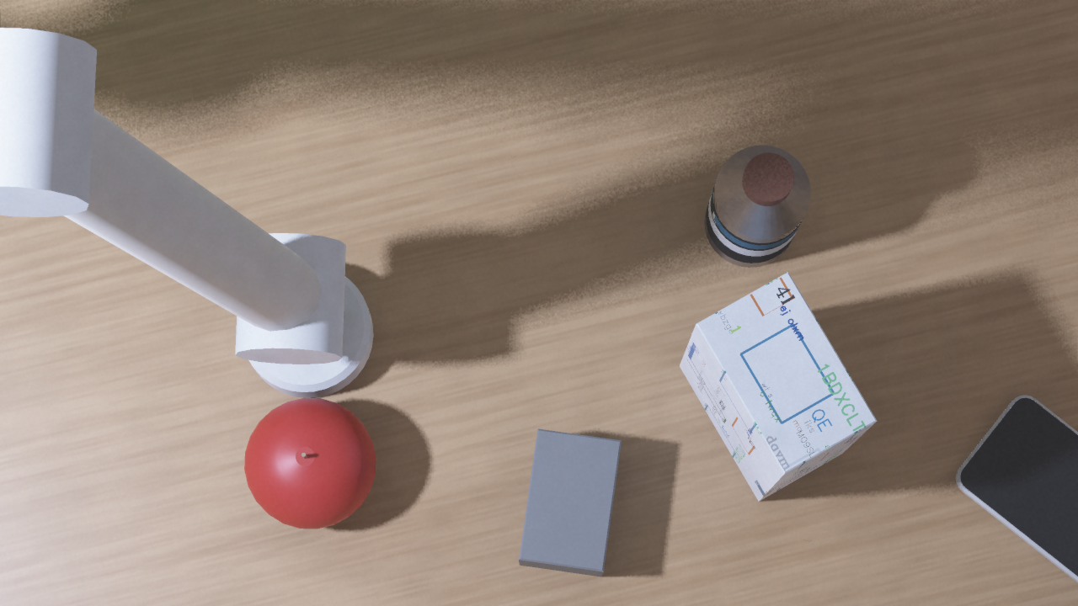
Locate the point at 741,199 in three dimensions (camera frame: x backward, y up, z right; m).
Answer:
(-1.536, 0.062, 0.122)

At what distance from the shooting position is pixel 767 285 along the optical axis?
4.830 feet

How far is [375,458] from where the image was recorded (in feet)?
5.186

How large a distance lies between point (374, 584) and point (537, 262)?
0.231 m

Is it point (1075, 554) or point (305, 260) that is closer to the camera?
point (305, 260)

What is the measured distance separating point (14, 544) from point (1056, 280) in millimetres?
686

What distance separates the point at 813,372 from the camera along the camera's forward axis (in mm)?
1464

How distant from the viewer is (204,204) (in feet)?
4.153

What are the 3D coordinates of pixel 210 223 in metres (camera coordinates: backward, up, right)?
(-1.274, 0.040, -0.165)

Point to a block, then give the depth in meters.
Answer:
(569, 502), 1.567 meters

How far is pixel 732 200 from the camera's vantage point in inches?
60.72

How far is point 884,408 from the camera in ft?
5.340

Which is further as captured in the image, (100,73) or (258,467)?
(100,73)

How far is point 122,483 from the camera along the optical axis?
1.617 m

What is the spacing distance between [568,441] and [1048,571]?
0.317 m

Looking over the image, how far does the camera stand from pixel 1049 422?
1618mm

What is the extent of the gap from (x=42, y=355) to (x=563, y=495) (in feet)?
1.147
